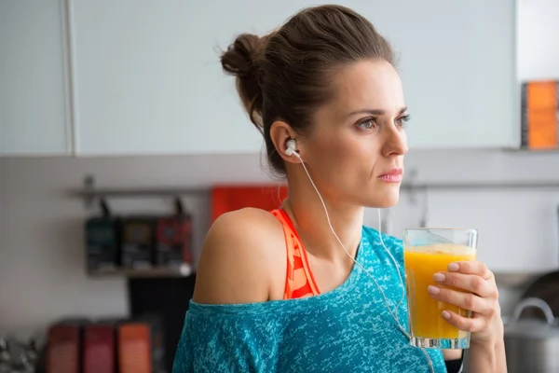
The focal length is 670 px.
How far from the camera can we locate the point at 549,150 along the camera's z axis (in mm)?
2270

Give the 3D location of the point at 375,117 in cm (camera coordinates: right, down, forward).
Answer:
(14, -10, 98)

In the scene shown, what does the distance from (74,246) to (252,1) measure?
1.11m

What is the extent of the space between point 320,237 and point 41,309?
1737 millimetres

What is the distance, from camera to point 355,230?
1066 mm

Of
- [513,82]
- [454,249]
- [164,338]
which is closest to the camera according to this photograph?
[454,249]

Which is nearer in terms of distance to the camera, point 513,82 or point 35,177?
point 513,82

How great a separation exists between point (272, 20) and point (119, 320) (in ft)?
3.73

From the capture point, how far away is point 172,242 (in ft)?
7.63

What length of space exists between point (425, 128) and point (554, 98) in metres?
0.47

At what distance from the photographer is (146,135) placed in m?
2.04

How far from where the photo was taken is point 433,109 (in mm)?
2029

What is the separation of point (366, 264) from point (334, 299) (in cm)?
11

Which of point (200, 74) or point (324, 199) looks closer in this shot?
point (324, 199)

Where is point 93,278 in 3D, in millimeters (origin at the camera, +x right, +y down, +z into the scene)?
(-680, 336, 2443)

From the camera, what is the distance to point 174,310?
2.40m

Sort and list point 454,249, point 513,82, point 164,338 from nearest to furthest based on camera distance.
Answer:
point 454,249
point 513,82
point 164,338

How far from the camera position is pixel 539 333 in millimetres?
1849

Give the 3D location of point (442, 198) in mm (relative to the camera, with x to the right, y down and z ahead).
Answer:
(589, 42, 2418)

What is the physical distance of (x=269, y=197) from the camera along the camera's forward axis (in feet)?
7.74

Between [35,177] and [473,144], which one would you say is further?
[35,177]

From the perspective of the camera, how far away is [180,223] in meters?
2.33

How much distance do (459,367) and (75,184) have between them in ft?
5.66
